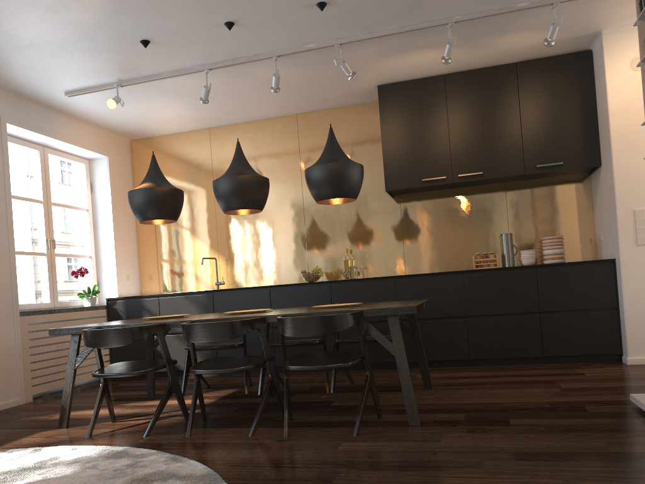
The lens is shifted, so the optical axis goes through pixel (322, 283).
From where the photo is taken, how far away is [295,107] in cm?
601

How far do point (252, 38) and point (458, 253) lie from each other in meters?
2.91

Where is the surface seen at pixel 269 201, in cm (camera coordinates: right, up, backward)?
(-60, 93, -632)

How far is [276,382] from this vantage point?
345 cm

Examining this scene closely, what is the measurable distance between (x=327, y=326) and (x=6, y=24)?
10.1ft

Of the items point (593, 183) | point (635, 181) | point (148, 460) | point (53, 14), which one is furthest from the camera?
point (593, 183)

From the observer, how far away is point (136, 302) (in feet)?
19.6

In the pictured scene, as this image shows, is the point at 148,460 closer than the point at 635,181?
Yes

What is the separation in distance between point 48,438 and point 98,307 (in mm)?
2642

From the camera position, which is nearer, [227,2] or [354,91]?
[227,2]

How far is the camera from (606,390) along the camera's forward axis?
3.71 meters

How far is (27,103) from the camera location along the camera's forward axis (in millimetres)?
5213

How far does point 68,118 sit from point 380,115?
3.20 m

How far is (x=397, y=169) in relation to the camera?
5468 millimetres

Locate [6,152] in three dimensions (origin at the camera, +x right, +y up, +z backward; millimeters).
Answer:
(-2788, 1162, -4916)

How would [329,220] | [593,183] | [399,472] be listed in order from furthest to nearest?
[329,220], [593,183], [399,472]

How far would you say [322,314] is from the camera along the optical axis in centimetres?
331

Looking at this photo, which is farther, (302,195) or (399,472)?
(302,195)

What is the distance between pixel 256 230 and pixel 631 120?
3.82 metres

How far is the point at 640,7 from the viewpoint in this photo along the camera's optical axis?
9.79 feet

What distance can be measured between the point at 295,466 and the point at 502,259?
3698 mm

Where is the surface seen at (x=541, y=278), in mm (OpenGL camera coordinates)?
(1933, 45, -4919)

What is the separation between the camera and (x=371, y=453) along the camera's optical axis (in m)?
2.70
